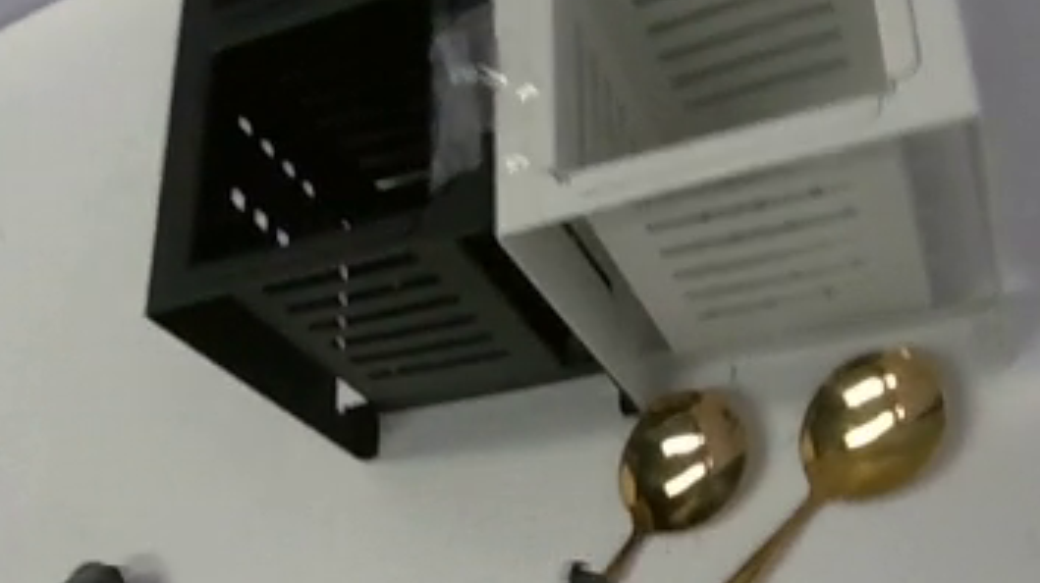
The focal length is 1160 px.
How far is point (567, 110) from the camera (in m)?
0.287
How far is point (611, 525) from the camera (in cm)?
37.4
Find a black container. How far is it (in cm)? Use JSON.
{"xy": [322, 266], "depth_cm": 30.4}
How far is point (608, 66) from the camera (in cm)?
32.3
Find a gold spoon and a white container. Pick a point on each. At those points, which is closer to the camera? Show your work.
Gold spoon: at (684, 457), depth: about 34.9 cm
White container: at (814, 122), depth: about 24.8 cm
Depths: 24.8 < 34.9
Closer to the camera: white container
